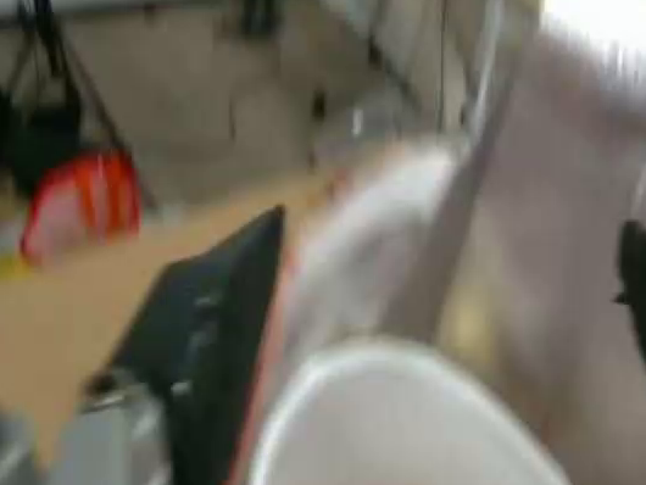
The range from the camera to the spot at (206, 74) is 2.61 meters.
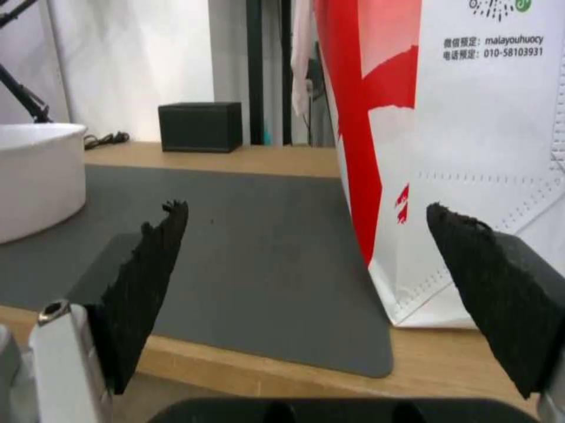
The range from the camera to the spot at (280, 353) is 0.22 meters.
